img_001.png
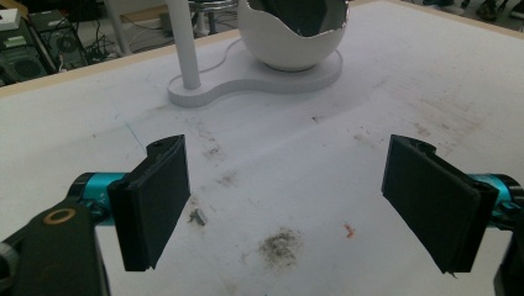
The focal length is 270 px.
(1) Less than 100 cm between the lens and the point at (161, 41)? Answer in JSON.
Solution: {"estimate": false}
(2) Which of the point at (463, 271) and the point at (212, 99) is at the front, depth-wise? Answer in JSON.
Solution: {"estimate": "point at (463, 271)"}
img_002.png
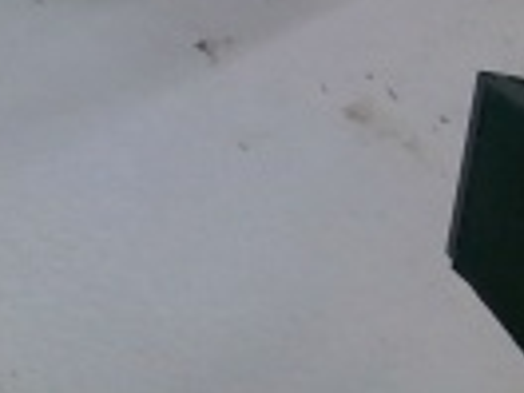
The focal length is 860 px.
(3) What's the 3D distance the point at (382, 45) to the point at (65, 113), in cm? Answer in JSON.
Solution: {"estimate_cm": 10.8}
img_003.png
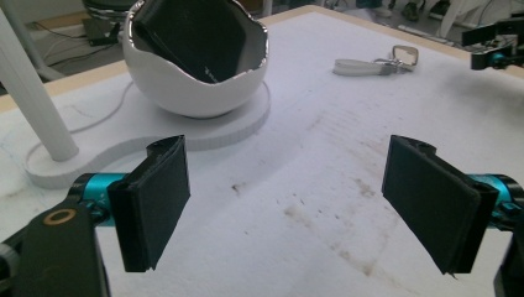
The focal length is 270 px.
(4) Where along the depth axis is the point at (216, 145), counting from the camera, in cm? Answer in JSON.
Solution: {"estimate_cm": 26.1}
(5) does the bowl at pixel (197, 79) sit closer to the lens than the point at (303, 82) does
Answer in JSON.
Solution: {"estimate": true}
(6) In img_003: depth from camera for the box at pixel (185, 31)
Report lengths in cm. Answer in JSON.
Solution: {"estimate_cm": 21.7}
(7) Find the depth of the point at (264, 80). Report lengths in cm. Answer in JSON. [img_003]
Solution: {"estimate_cm": 36.7}
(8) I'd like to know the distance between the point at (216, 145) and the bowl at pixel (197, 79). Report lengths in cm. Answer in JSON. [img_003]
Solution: {"estimate_cm": 7.1}
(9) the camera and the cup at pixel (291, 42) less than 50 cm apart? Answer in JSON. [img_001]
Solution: {"estimate": true}
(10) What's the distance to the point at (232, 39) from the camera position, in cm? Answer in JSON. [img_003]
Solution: {"estimate_cm": 27.0}
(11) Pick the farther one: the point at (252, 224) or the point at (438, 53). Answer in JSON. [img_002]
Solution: {"estimate": "point at (438, 53)"}
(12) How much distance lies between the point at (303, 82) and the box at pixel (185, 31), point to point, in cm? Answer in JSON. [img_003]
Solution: {"estimate_cm": 19.7}
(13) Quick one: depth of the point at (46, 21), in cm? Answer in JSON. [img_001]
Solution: {"estimate_cm": 133.9}
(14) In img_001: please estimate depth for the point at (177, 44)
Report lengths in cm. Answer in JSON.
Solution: {"estimate_cm": 28.1}
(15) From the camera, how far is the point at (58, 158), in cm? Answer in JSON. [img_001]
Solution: {"estimate_cm": 24.3}
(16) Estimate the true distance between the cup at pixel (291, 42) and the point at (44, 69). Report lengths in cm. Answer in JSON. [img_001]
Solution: {"estimate_cm": 134.9}
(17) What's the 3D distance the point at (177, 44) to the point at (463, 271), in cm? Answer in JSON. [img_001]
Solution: {"estimate_cm": 29.0}
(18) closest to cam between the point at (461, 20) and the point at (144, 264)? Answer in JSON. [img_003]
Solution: {"estimate": "point at (144, 264)"}
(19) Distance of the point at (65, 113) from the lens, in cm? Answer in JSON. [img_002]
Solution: {"estimate_cm": 23.9}
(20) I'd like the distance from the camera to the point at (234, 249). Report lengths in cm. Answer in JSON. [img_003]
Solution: {"estimate_cm": 19.0}
